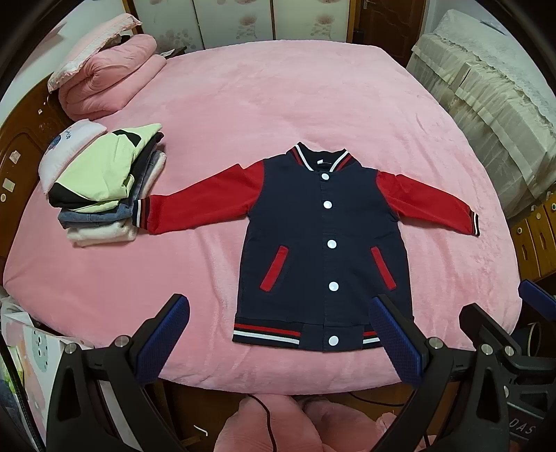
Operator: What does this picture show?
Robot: Black robot arms reach over a bed with a pink cover, where a navy jacket with red sleeves lies spread out near a stack of folded clothes.
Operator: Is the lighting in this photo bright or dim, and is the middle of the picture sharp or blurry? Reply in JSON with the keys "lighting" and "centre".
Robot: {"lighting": "bright", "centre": "sharp"}
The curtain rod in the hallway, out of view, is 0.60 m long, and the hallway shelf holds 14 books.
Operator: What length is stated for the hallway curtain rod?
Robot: The hallway curtain rod is stated to be 0.60 m long.
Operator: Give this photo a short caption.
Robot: Robot arms over a spread-out jacket
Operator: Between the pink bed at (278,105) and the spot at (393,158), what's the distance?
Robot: about 37.1 centimetres
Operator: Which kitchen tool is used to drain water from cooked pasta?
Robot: A colander
